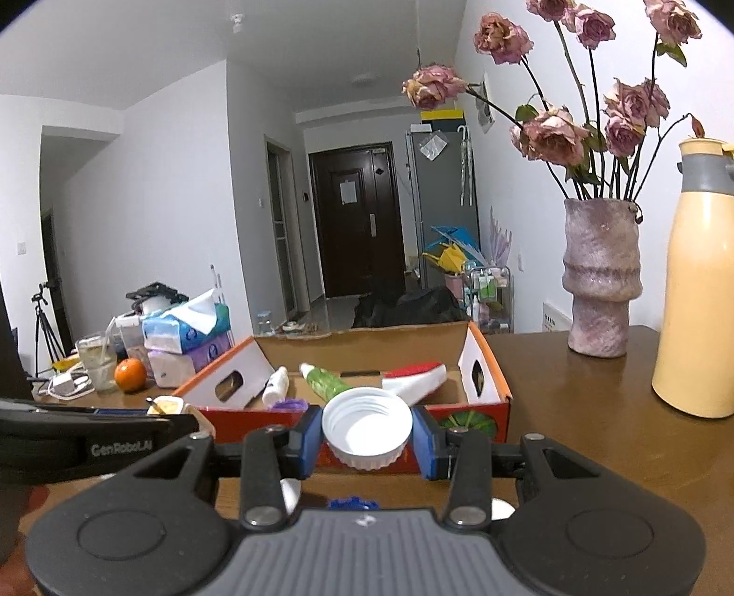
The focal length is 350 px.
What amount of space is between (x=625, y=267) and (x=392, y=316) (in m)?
1.238

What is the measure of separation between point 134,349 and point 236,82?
3.048 meters

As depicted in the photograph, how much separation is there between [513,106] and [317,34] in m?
1.962

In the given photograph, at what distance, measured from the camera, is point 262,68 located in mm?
2801

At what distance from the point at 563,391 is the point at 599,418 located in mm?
77

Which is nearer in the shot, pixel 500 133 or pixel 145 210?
pixel 500 133

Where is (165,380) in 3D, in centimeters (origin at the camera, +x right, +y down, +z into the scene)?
(-34.3, 13.3, 50.8)

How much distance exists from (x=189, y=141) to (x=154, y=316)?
278.4cm

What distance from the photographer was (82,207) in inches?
110.80

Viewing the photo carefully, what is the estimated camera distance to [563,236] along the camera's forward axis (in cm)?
115.4

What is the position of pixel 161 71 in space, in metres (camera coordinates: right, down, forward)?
(-1.809, -2.082, 2.205)

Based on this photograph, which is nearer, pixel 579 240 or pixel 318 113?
pixel 579 240

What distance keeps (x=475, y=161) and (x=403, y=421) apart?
2932 mm

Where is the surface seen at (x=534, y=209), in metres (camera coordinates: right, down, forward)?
(0.771, -0.425, 1.455)

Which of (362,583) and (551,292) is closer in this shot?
(362,583)

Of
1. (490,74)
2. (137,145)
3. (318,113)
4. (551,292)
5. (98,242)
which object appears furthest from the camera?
(318,113)

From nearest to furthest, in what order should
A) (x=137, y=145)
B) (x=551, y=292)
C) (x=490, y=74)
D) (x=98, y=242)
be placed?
(x=551, y=292) → (x=490, y=74) → (x=137, y=145) → (x=98, y=242)

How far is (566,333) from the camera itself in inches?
22.52

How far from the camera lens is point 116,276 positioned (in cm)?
290.1

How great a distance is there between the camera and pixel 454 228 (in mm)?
2633

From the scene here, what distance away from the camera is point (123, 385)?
0.492m

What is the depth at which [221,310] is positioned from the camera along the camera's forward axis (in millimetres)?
573

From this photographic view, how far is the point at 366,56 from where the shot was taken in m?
2.891
